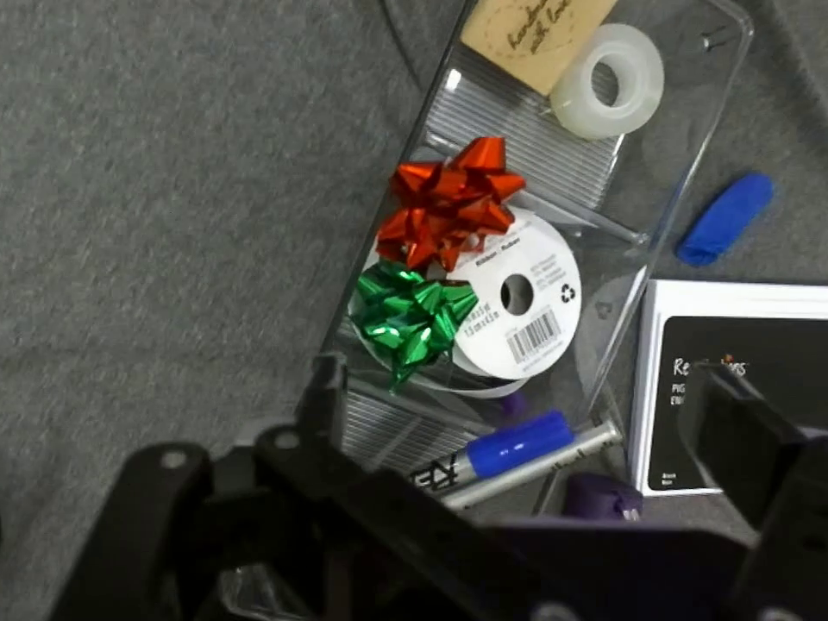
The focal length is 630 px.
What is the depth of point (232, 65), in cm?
29.0
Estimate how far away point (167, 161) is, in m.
0.29
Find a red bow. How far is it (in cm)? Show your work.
Pixel: (454, 192)
Edge pixels: (378, 233), (525, 184)
Size in the image = sqrt((525 - 378)^2 + (233 - 184)^2) = 155 px
Actual size ≈ 6.3 cm
Distance = focal length * actual size / size in the image = 630 * 6.3 / 155 = 25.6 cm
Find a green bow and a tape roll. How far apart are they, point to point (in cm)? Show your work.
Green bow: pixel (408, 322), depth ≈ 27.1 cm
Tape roll: pixel (619, 48), depth ≈ 31.3 cm
Gap across the image ≈ 17.1 cm
Depth gap = 31.3 - 27.1 = 4.2 cm
Straight-line distance = sqrt(gap across the image^2 + depth gap^2) = sqrt(17.1^2 + 4.2^2) = 17.6 cm
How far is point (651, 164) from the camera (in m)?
0.34
